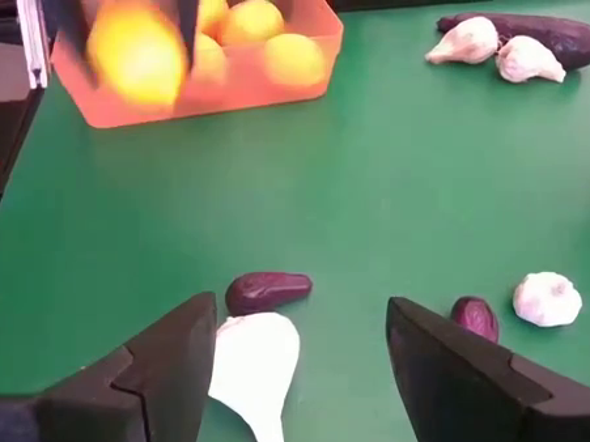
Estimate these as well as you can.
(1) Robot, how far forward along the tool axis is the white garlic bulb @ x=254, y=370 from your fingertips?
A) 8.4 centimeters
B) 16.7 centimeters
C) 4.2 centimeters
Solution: A
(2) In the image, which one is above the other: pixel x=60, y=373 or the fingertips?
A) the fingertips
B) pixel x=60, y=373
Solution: A
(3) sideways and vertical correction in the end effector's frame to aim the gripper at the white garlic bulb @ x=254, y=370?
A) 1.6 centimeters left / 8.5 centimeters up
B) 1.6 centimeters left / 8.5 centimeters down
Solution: B
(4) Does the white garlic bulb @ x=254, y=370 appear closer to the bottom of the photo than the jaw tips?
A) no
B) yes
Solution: B
